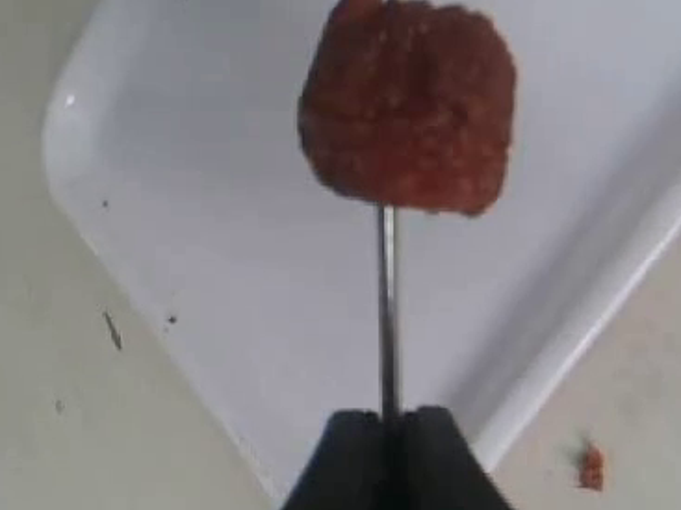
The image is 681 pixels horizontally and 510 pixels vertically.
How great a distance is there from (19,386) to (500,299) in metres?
0.176

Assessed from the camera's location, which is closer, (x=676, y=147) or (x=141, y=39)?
(x=676, y=147)

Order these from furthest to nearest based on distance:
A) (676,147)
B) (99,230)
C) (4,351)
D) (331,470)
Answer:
(4,351), (99,230), (676,147), (331,470)

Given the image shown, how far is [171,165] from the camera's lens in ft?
0.887

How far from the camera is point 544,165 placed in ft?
0.647

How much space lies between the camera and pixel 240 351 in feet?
0.799

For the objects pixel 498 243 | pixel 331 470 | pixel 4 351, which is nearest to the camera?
pixel 331 470

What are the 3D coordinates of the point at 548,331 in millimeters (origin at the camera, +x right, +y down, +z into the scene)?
(43, 16, 188)

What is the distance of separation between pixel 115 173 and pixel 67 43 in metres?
0.061

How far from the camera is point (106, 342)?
280 millimetres

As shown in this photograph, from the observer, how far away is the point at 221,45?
26.5 centimetres

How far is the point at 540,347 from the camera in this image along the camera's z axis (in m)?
0.188

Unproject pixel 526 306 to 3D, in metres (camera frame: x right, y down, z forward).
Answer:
(0.040, 0.011, 0.195)

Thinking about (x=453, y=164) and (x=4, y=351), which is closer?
(x=453, y=164)

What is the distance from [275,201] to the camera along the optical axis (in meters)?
0.243

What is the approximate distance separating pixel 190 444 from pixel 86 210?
84 mm

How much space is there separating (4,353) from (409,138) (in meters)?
0.244

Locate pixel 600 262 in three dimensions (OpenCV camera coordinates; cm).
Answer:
(5.3, 0.2, 18.4)

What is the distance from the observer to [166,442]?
258 mm

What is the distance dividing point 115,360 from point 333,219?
89 mm

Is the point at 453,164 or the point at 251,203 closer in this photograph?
the point at 453,164

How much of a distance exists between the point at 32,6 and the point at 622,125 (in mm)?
231

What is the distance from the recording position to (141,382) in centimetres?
26.8
